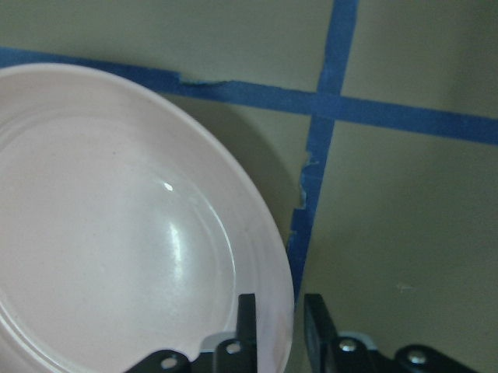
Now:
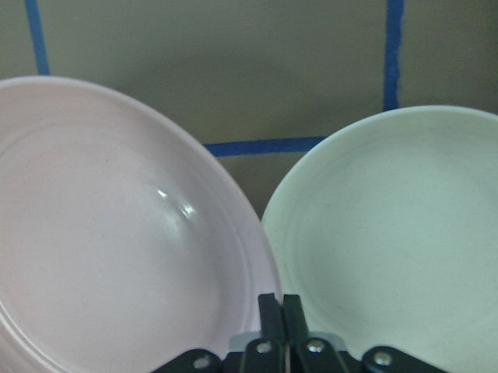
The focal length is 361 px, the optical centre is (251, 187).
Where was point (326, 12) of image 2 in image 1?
out of view
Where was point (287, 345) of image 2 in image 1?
on the gripper
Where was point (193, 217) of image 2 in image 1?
moved
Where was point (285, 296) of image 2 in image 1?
on the gripper
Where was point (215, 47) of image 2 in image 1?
out of view
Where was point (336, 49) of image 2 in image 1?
out of view
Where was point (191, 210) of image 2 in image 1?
moved
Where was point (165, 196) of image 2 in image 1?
moved
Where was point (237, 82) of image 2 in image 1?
out of view
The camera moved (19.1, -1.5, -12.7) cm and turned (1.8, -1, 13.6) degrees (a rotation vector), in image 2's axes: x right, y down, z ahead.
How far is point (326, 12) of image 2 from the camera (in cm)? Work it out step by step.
Match in image 1: out of view, so can't triangulate
Depth by eye ≈ 22.2 cm
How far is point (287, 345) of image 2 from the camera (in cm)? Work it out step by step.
Match in image 1: it moves with the camera, so can't triangulate
Depth by eye ≈ 12.6 cm
